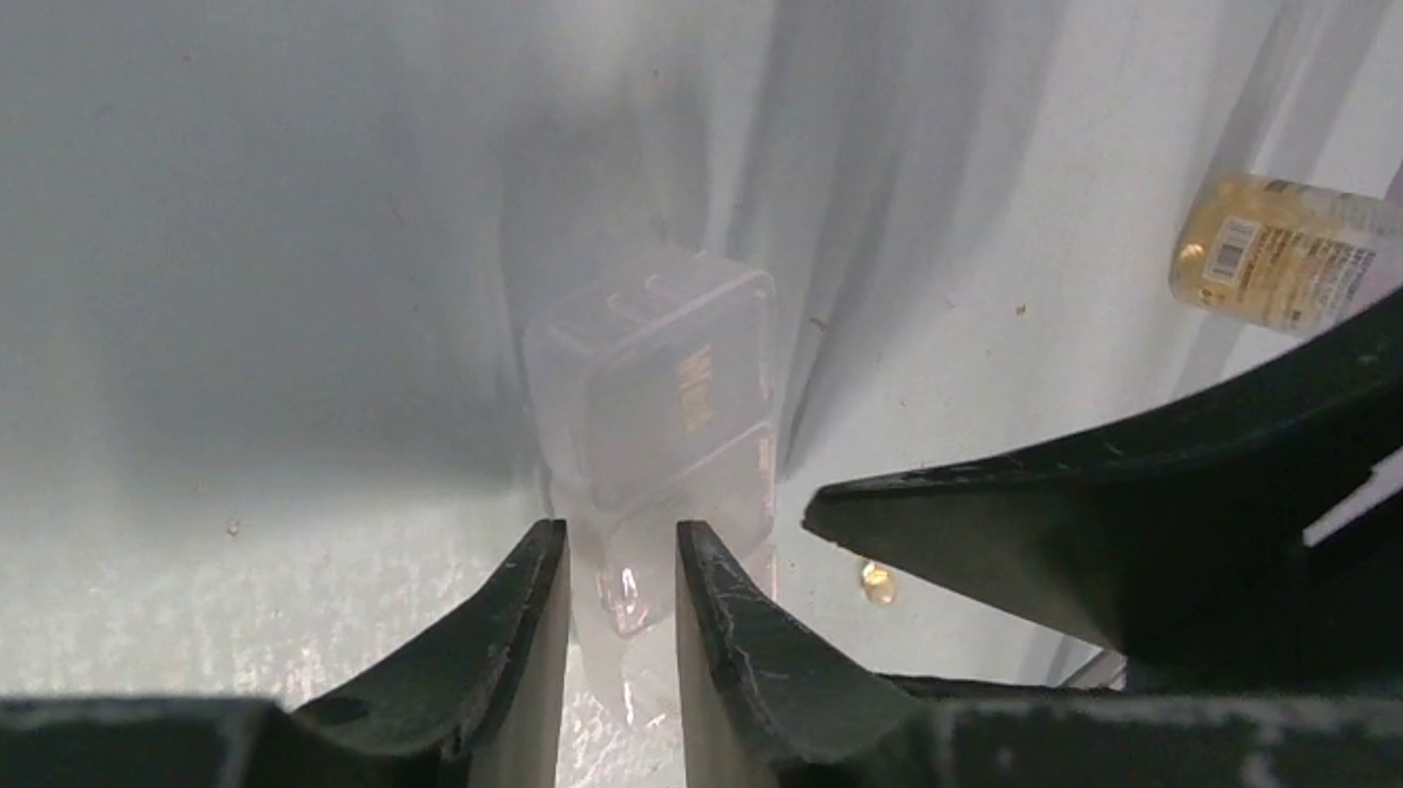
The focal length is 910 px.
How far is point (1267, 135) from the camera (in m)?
0.348
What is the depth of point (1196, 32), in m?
0.264
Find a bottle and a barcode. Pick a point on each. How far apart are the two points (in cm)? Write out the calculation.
Bottle: at (1292, 252), depth ≈ 30.6 cm
Barcode: at (1236, 231), depth ≈ 31.7 cm
Offset in the image plane ≈ 1.6 cm
Depth offset = 31.7 - 30.6 = 1.1 cm
Straight-line distance = √(offset in the image plane² + depth offset²) = √(1.6² + 1.1²) = 1.9 cm
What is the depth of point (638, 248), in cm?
15.0
